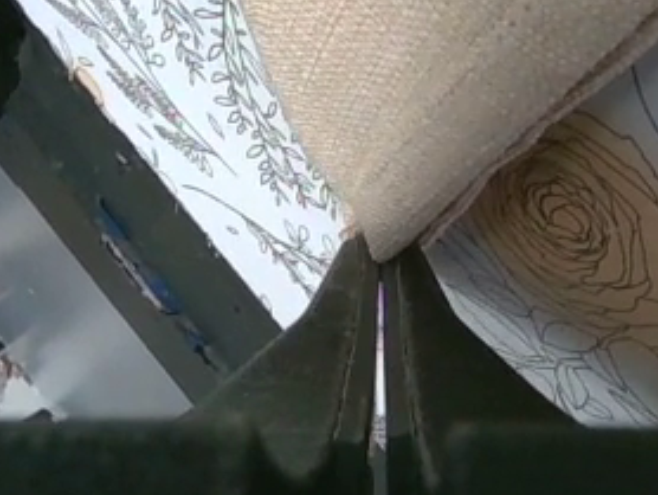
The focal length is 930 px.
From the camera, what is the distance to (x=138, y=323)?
1.085ft

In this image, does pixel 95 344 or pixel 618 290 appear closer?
pixel 618 290

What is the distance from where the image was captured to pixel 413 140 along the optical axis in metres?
0.11

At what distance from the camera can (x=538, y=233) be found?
0.409ft

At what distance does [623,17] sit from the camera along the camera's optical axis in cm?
8.1

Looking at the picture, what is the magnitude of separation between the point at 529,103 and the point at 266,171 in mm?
87

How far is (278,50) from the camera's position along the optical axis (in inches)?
4.76

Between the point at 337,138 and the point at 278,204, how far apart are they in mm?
59

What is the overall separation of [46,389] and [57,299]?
0.26m

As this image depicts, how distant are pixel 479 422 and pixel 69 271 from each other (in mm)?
308

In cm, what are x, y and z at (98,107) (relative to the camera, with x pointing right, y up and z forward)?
(-5.7, 3.5, 23.4)

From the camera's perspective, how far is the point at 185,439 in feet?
0.12

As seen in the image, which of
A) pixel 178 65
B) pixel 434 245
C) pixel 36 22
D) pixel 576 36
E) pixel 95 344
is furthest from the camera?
pixel 95 344

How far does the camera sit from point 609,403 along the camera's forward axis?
0.453ft

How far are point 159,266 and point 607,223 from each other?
0.599ft

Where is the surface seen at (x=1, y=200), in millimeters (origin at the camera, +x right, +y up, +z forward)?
(-131, 20, 381)

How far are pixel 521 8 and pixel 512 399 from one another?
0.04 metres

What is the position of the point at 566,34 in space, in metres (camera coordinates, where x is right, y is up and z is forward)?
(0.023, 0.020, 0.086)

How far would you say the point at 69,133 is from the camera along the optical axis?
0.26 meters

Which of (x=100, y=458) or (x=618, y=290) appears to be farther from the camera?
(x=618, y=290)

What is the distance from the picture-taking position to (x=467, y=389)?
8.7 cm

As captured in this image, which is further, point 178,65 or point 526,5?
point 178,65

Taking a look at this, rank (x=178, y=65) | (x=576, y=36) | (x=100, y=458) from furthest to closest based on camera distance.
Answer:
1. (x=178, y=65)
2. (x=576, y=36)
3. (x=100, y=458)
